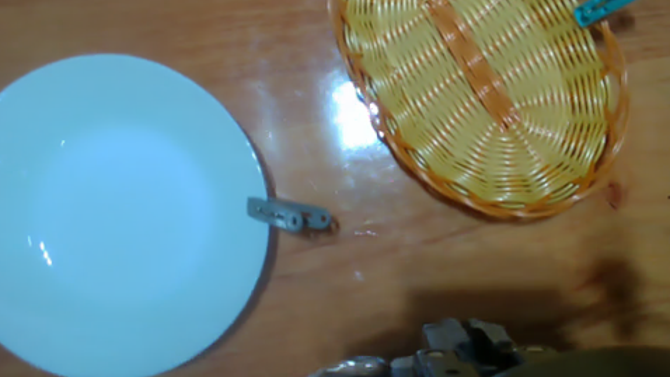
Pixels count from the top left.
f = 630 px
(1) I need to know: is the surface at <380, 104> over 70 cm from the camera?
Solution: no
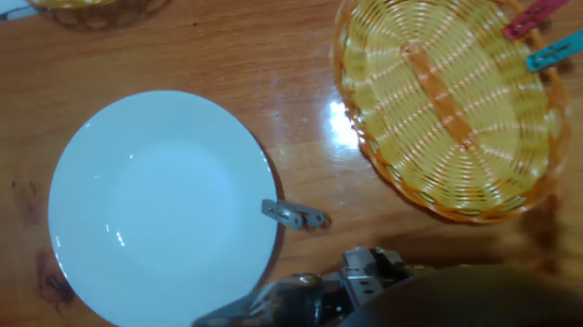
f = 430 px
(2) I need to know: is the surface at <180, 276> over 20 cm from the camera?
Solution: yes
